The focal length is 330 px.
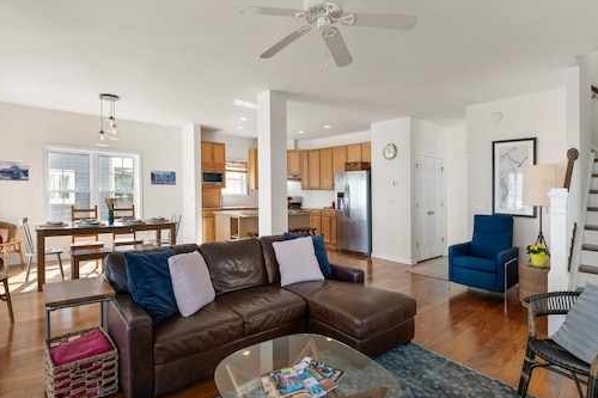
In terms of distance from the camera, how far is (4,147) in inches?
206

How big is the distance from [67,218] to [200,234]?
2.39 metres

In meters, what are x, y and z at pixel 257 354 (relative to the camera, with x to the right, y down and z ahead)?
(-0.25, 0.92, 1.93)

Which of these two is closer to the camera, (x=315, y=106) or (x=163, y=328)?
(x=163, y=328)

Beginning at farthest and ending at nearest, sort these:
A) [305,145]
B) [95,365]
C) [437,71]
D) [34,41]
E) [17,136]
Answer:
[305,145]
[17,136]
[437,71]
[34,41]
[95,365]

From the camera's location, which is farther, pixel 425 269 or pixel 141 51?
pixel 425 269

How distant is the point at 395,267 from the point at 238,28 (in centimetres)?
454

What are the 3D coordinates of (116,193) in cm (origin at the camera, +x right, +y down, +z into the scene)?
(-361, -11, 642)

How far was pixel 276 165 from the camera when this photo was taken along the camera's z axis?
449 cm

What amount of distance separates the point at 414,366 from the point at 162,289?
77.5 inches

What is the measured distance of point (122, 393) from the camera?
212 cm

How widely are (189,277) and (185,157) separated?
5.10m

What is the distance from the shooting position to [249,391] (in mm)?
1559

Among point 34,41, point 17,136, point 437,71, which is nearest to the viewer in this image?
point 34,41

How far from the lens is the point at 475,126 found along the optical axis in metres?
5.21

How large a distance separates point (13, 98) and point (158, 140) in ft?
7.88

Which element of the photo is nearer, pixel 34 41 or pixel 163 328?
pixel 163 328

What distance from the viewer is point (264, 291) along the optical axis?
9.62 ft

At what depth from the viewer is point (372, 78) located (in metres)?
4.04

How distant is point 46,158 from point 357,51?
218 inches

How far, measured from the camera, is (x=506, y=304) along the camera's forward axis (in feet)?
12.7

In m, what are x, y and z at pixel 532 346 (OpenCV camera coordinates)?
(1.44, 0.91, 2.06)

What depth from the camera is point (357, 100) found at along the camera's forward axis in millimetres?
5021
